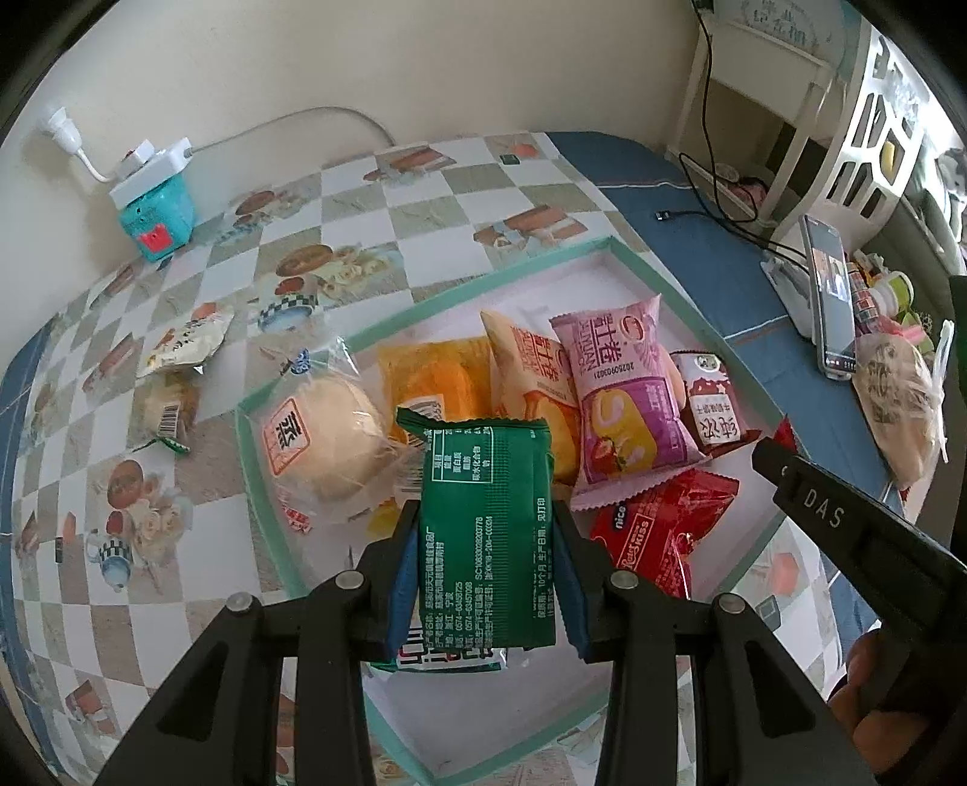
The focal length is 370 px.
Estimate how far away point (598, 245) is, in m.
0.254
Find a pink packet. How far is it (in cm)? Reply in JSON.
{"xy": [636, 440], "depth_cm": 14.7}
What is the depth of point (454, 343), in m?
0.190
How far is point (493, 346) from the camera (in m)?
0.190
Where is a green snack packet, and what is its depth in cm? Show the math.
Position in the image: (485, 508)
Edges: (420, 530), (550, 522)
Size in the image = √((550 − 420)² + (530 − 522)²) = 130 px
Real size ≈ 3.7 cm
Depth = focal length × real size / size in the image = 370 × 3.7 / 130 = 10.5 cm
